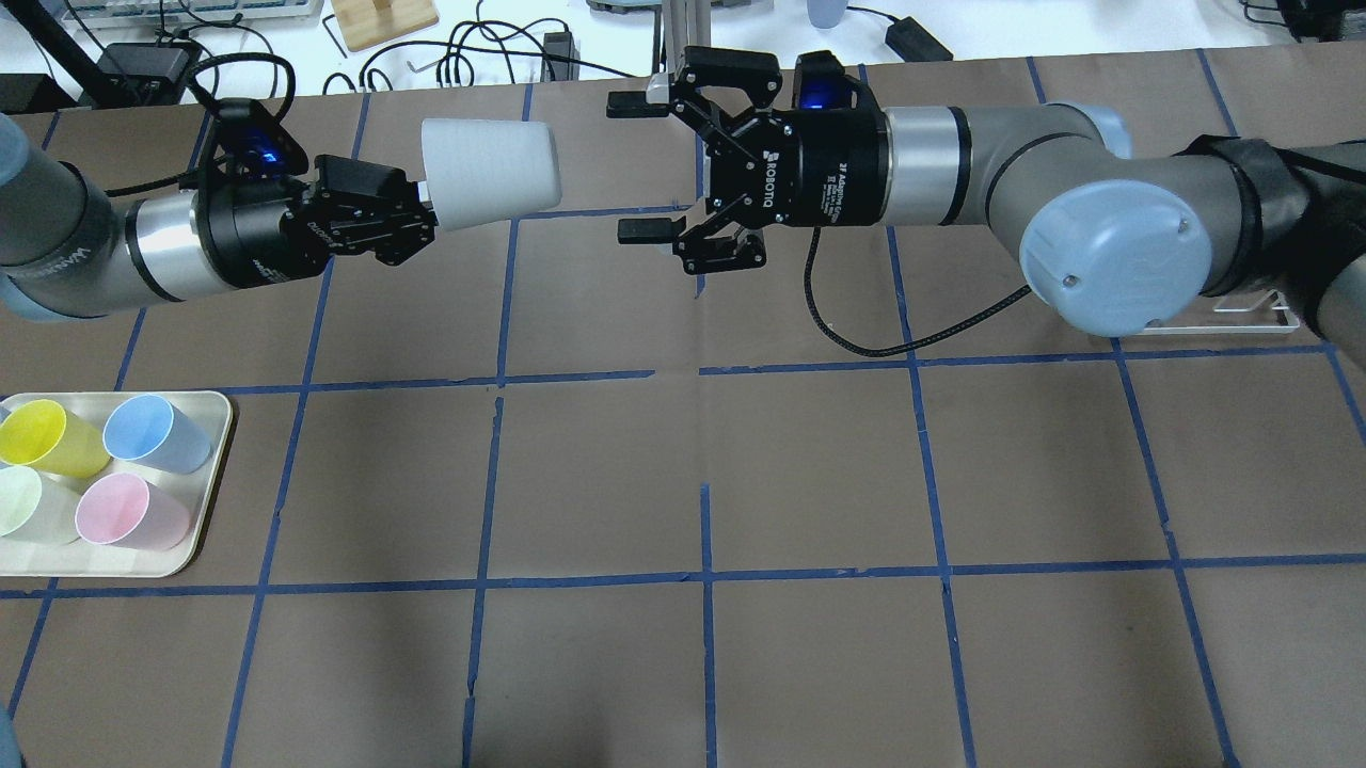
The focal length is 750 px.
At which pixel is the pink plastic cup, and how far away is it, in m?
(117, 508), 0.813 m
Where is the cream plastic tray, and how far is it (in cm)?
(212, 411), 89.6 cm
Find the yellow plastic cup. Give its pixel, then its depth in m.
(38, 433), 0.841 m
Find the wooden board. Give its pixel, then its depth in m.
(363, 24), 1.262 m
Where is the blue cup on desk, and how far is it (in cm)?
(824, 14), 118.7 cm
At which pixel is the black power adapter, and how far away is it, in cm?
(914, 43), 115.3 cm
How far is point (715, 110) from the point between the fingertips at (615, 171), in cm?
7.6
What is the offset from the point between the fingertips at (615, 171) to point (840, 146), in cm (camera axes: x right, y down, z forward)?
14.0, -0.4, -3.8
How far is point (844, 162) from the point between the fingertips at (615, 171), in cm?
14.8
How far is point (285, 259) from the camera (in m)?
0.527
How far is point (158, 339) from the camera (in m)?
0.944
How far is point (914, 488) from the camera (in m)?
0.812
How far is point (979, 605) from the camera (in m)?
0.761
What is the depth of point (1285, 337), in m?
0.864
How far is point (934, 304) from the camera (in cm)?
90.5
